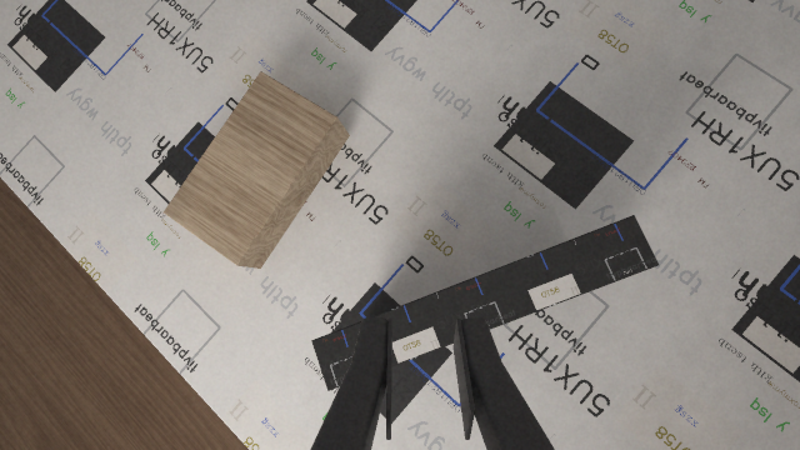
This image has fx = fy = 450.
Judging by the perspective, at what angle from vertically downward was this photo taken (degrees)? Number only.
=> 12
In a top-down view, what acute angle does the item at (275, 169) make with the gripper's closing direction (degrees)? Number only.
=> 57
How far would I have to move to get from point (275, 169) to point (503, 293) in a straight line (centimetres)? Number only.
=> 22.4
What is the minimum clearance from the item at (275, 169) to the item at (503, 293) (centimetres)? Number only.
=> 10.8
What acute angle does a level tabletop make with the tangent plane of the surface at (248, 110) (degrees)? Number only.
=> 0
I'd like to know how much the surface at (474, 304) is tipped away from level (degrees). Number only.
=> 0
